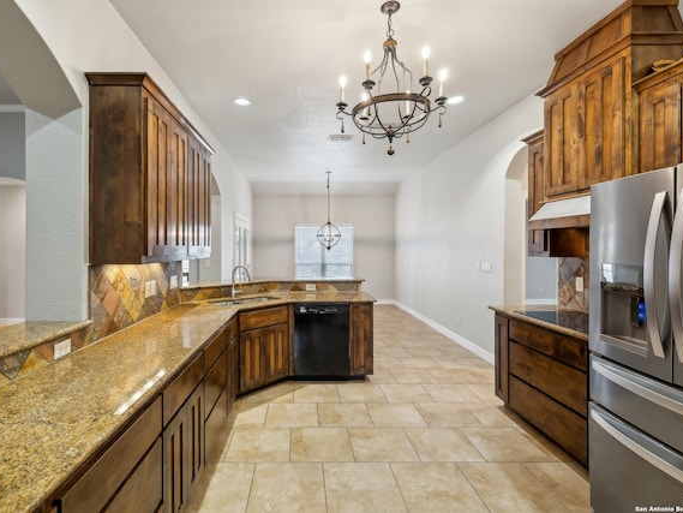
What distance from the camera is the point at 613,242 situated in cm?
195

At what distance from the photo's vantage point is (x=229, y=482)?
240cm

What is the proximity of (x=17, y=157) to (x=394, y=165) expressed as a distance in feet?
19.0

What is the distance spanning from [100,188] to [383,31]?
2.26 m

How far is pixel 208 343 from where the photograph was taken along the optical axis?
2458mm

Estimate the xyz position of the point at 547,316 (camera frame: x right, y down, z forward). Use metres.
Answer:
(1.65, 0.48, 2.99)

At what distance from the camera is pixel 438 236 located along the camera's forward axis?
270 inches

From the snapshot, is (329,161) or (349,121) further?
(329,161)

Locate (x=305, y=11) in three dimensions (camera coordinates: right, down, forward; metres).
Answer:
(-0.25, -1.71, 2.68)

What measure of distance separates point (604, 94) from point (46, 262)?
3.63 metres

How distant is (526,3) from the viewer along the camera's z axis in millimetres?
2554

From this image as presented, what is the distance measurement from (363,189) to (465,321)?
536 centimetres

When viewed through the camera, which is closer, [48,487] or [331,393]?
[48,487]

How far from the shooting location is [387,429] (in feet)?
10.1

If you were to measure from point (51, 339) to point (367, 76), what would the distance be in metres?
2.27

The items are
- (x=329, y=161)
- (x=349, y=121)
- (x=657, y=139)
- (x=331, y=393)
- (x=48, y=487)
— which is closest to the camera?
(x=48, y=487)

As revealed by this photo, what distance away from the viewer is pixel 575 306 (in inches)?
133

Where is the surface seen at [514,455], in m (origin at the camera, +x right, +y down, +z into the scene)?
(1.22, 1.40, 2.65)

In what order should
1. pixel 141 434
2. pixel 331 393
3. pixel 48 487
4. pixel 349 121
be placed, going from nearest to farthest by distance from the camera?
pixel 48 487 < pixel 141 434 < pixel 331 393 < pixel 349 121

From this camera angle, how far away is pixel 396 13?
268 cm

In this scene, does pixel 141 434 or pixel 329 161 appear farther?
pixel 329 161

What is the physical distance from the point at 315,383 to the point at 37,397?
2.93 metres

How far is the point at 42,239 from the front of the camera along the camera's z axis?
7.21ft
